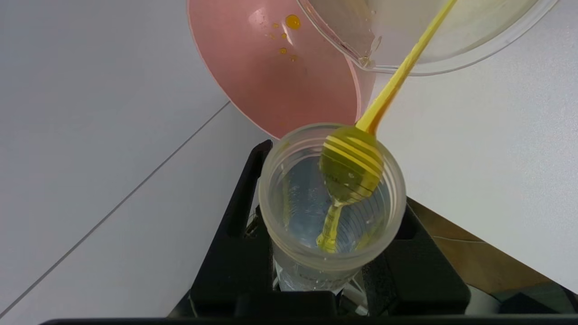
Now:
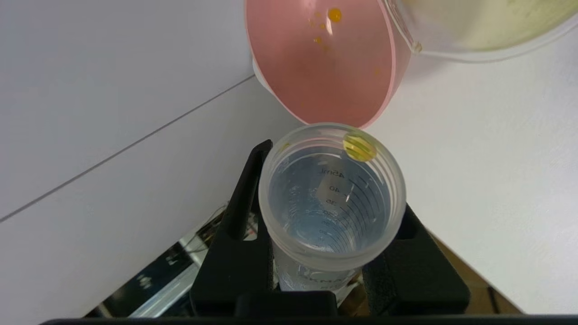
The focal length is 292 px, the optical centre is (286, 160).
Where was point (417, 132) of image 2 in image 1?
[413, 124]
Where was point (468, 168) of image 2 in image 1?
[478, 153]
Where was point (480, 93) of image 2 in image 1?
[470, 72]
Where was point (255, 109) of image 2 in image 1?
[250, 124]
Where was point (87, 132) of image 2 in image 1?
[78, 198]
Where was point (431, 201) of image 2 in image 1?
[448, 191]
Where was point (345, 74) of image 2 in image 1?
[320, 80]
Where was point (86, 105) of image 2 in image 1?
[69, 175]
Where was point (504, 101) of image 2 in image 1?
[500, 76]
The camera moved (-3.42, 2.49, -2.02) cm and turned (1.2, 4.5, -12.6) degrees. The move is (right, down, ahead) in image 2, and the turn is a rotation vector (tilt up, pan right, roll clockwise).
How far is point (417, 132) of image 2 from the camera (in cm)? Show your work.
Same point in image 1: (413, 124)
Lens distortion: small
Without the rotation = (413, 124) rotated by (-1.2, -4.5, 12.6) degrees = (391, 156)
Shift in x = 391 − 417 = -26 px
Pixels from centre = 391 − 286 = 105 px
Depth = (focal length × move right − pixels from centre × move ahead) ÷ shift = (292 × (-3.42) − 105 × (-2.02)) ÷ (-26) = (-998.64 − (-212.1)) ÷ (-26) = -786.54 ÷ (-26) = 30.3 cm
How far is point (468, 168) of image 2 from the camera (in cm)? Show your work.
Same point in image 1: (478, 153)
Lens distortion: small
Without the rotation = (478, 153) rotated by (-1.2, -4.5, 12.6) degrees = (444, 197)
Shift in y = 197 − 168 = 29 px
Pixels from centre = 197 − 160 = 37 px
Depth = (focal length × move down − pixels from centre × move ahead) ÷ shift = (292 × 2.49 − 37 × (-2.02)) ÷ 29 = (727.08 − (-74.74)) ÷ 29 = 801.82 ÷ 29 = 27.6 cm
